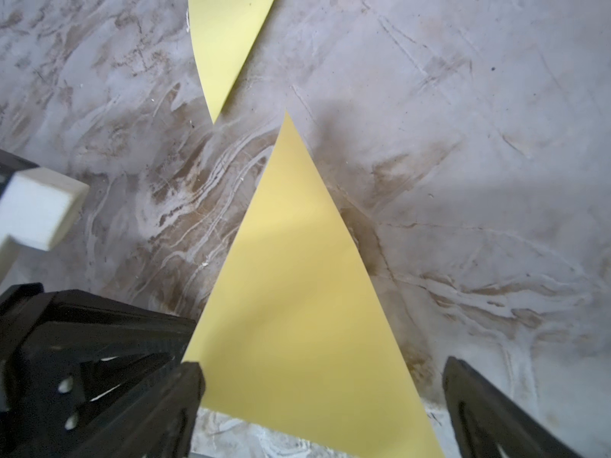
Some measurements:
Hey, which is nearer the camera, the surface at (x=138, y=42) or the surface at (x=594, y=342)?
Going with the surface at (x=594, y=342).
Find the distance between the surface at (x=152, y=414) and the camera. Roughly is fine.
About 0.08 m.
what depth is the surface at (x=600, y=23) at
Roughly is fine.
Looks like 0.13 m.
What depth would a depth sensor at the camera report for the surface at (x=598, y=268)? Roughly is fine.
Maybe 0.13 m.
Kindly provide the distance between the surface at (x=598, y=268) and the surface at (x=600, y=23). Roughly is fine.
Close to 0.13 m.
